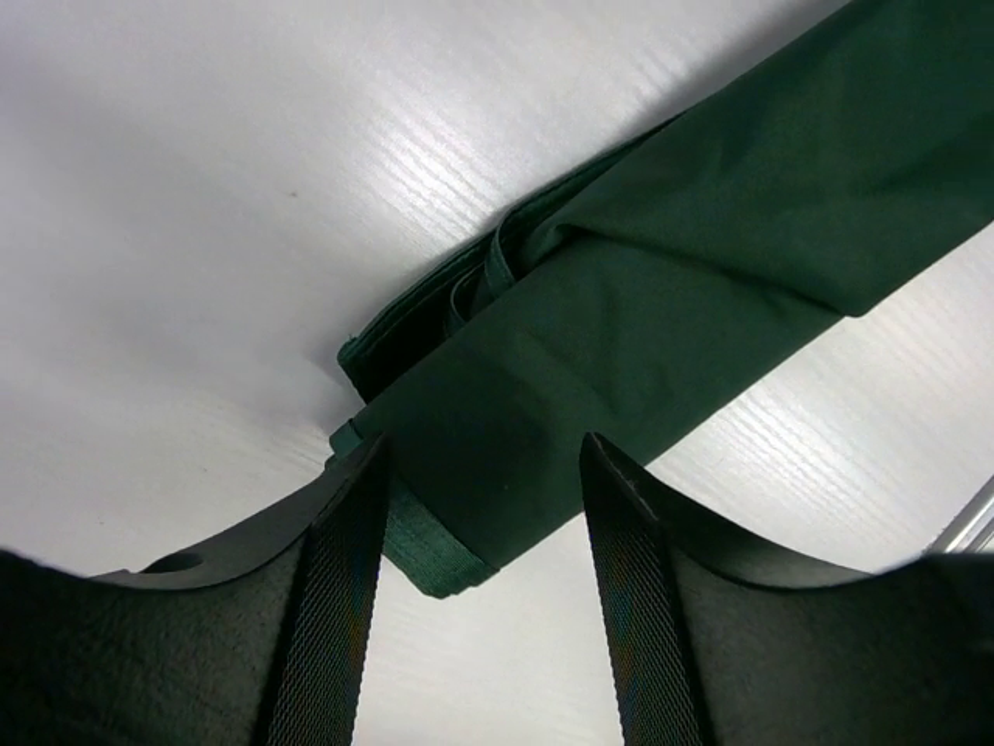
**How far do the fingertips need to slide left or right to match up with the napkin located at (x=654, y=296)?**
Something like 46 millimetres to the right.

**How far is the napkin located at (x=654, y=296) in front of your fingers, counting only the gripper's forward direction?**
Still 40 millimetres.

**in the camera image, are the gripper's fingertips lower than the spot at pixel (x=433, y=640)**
No.

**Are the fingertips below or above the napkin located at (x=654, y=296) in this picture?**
In the picture, the fingertips are below the napkin located at (x=654, y=296).

